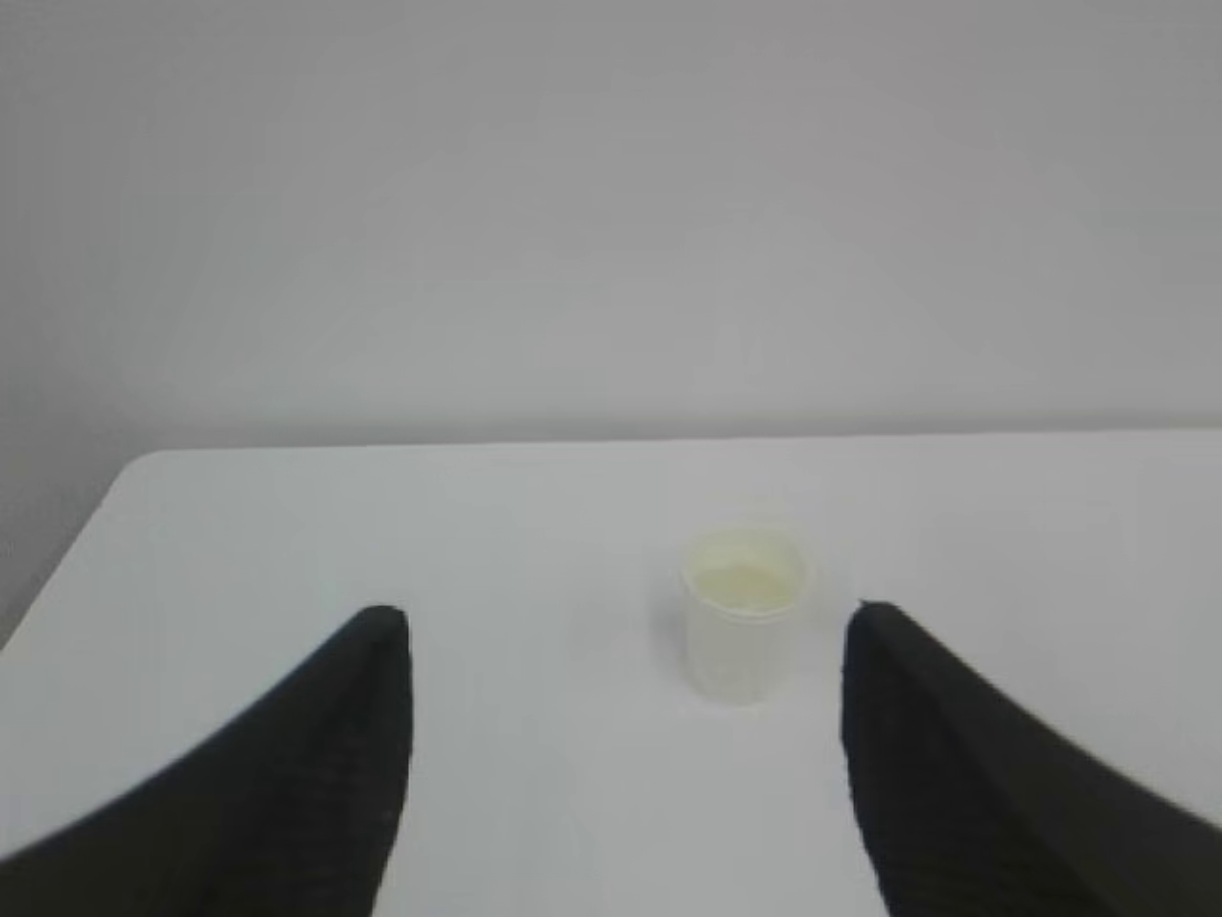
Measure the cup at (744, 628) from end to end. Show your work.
Real span ~ 10.0 cm
Opposite edges: (744, 530), (744, 703)
Span in pixels = 703 - 530 = 173 px
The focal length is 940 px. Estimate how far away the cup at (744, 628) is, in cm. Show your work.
Distance from the camera = focal length * real span / span in pixels = 940 * 10.0 / 173 = 54.3 cm
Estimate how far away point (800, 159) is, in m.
0.646
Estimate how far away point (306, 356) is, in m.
0.748
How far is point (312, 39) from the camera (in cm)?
60.0
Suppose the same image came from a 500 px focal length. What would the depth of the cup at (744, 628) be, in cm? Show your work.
Distance from the camera = focal length * real span / span in pixels = 500 * 10.0 / 173 = 28.9 cm
